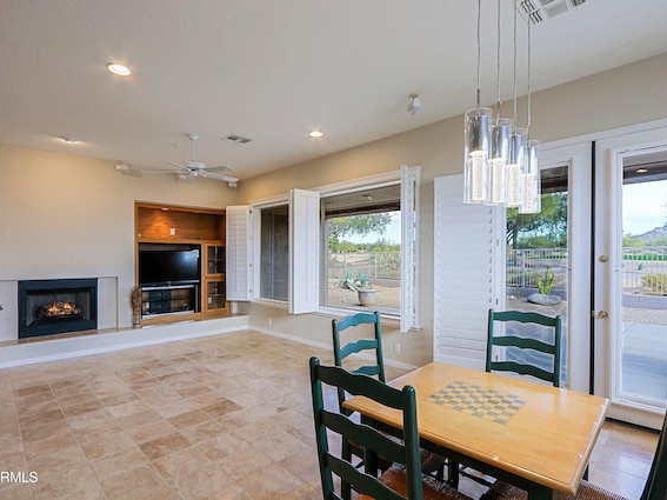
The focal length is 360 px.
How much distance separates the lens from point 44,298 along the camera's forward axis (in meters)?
5.44

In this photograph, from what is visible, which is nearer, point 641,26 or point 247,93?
point 641,26

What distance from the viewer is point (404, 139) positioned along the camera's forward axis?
4.54 meters

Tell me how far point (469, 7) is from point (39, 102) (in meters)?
4.03

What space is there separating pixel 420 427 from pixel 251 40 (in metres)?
2.68

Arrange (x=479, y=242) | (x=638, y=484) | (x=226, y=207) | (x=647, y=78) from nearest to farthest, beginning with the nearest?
(x=638, y=484) < (x=647, y=78) < (x=479, y=242) < (x=226, y=207)

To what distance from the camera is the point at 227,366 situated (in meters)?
4.73

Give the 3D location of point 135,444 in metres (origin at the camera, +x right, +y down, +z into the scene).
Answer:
(-1.54, 1.51, 2.77)

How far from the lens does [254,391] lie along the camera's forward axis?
3873 mm

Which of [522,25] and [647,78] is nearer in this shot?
[522,25]

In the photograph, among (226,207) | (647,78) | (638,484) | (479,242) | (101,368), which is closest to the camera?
(638,484)

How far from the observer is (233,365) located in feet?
15.7

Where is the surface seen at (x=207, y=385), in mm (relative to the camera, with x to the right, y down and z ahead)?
(-1430, 1535, 4046)

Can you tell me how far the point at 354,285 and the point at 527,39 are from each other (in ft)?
12.4

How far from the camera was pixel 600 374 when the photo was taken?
10.2 ft

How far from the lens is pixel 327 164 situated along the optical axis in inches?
219

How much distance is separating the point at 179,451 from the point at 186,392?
1.22 metres

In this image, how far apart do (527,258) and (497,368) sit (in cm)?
168

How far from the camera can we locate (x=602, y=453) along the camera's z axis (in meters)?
2.62

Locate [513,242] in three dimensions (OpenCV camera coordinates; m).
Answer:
(1.86, -0.07, 3.72)

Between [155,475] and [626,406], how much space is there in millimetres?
3688

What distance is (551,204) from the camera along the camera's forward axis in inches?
136

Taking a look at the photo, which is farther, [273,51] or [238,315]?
[238,315]
